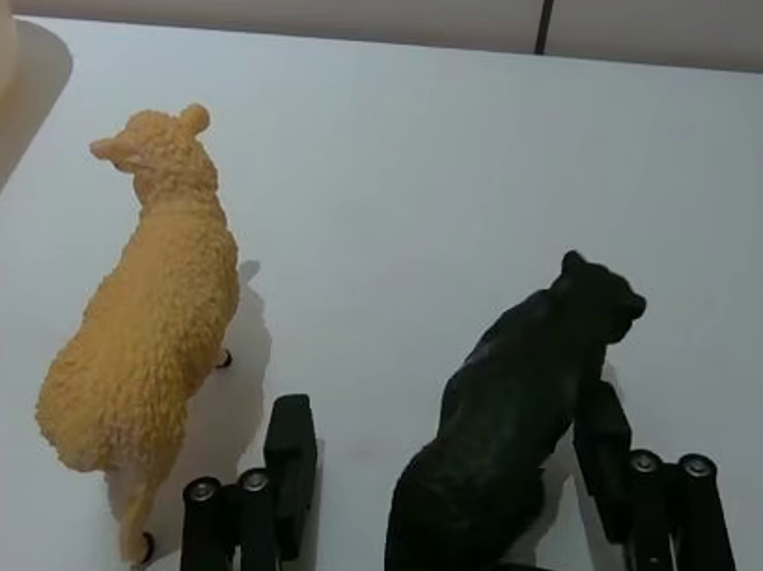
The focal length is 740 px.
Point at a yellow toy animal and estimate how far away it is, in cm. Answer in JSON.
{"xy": [116, 390], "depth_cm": 13.4}
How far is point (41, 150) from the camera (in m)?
0.263
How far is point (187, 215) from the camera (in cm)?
16.5
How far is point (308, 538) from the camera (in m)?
0.174
